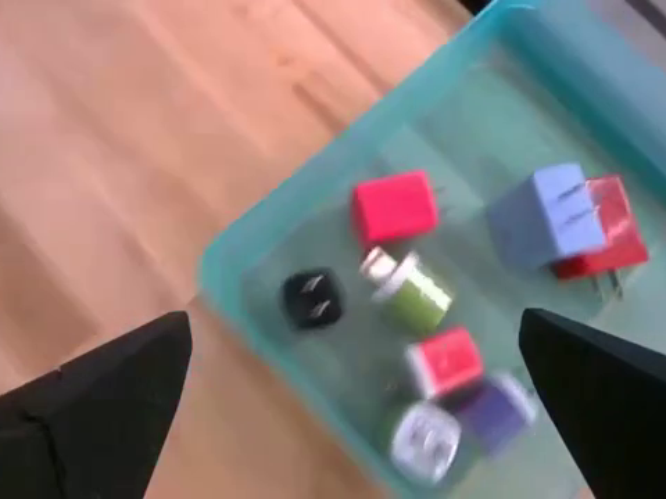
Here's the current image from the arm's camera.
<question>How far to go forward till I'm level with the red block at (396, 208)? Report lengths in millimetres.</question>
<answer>Around 132 mm</answer>
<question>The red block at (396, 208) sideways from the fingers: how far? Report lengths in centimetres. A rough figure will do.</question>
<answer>Right by 3 cm</answer>
